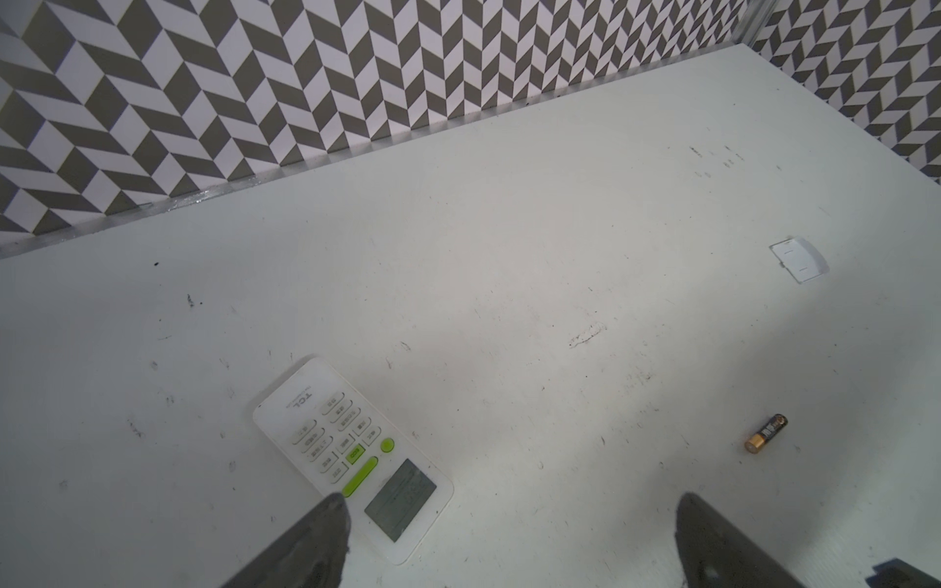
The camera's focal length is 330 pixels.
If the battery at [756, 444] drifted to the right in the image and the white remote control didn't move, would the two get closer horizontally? no
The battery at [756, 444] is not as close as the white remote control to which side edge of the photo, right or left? left
